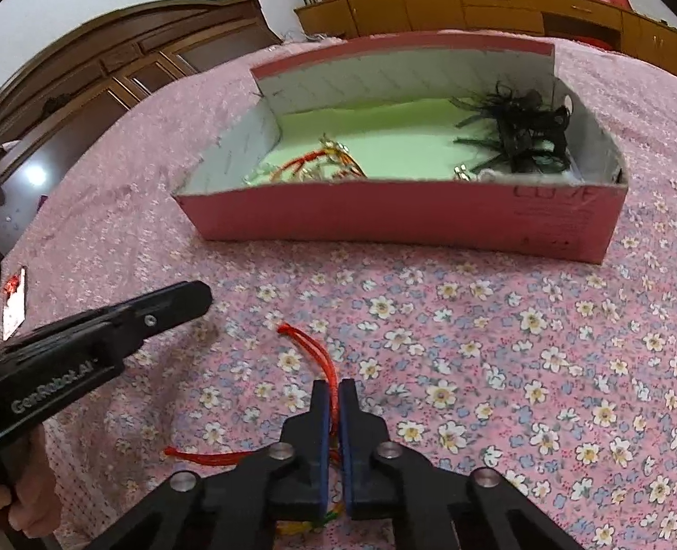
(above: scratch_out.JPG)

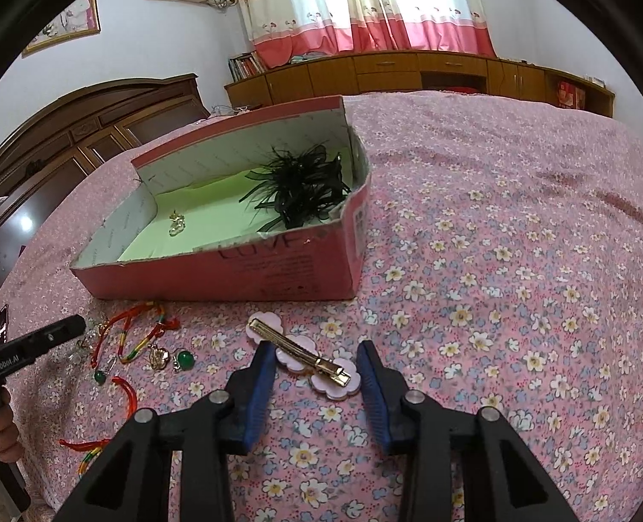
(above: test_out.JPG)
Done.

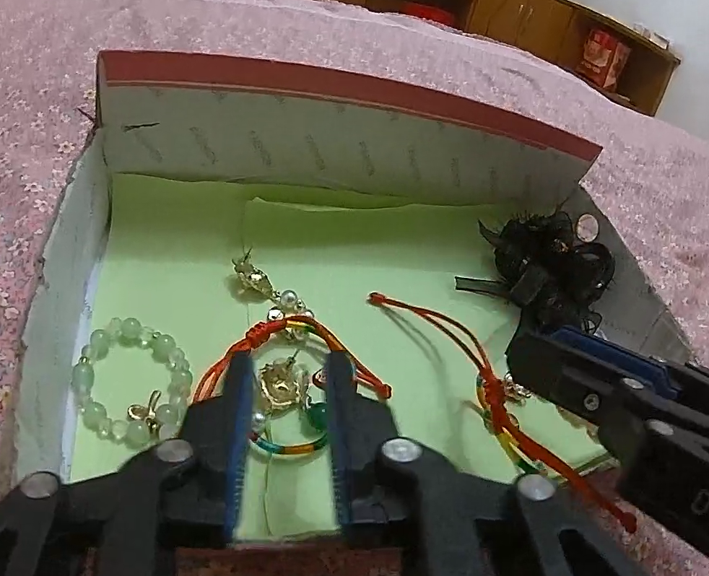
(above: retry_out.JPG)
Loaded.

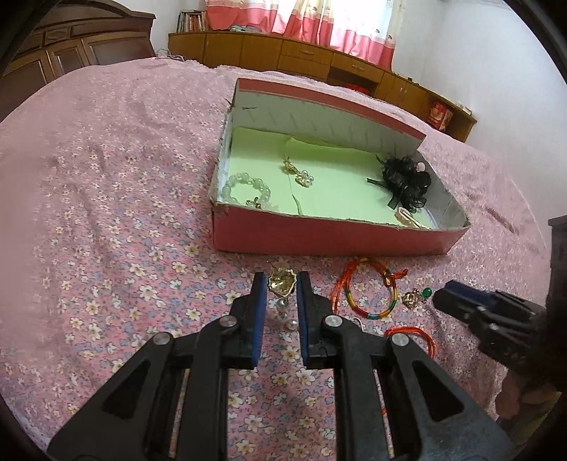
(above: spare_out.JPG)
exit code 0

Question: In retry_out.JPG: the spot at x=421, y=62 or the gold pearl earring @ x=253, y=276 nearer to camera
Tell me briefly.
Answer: It looks like the gold pearl earring @ x=253, y=276 is nearer.

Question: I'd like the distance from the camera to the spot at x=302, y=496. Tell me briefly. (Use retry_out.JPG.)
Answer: I'd estimate 13.5 centimeters.

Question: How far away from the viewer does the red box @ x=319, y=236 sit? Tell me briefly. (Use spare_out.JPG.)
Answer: Somewhere near 14.6 centimeters.

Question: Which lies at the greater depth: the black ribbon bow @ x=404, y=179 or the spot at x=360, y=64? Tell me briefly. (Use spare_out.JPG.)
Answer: The spot at x=360, y=64.

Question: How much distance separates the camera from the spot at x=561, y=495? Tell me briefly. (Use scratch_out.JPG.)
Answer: 6.7 centimeters from the camera.

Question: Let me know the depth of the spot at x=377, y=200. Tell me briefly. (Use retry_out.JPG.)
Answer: It's roughly 22.9 centimeters from the lens.

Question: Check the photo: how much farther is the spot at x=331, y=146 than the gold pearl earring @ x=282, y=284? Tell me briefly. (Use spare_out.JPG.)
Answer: That's about 14.1 centimeters.

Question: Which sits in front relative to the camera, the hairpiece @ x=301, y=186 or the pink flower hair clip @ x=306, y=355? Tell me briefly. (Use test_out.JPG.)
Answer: The pink flower hair clip is the nearer one.

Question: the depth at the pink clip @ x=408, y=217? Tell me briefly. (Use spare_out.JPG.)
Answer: It's 22.4 centimeters away.

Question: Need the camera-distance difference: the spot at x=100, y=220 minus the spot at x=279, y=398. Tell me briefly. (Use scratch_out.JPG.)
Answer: The spot at x=100, y=220 is farther by 22.7 centimeters.

